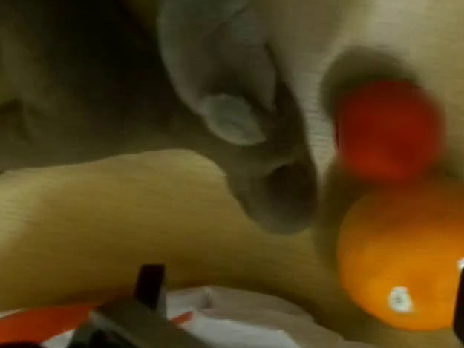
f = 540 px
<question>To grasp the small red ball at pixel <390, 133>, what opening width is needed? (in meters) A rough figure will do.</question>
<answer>0.04m</answer>
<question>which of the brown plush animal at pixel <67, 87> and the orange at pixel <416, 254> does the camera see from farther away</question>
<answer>the orange</answer>
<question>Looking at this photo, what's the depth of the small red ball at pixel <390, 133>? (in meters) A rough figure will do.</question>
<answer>0.22m</answer>
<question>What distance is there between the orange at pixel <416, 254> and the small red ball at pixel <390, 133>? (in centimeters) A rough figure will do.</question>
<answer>5cm</answer>
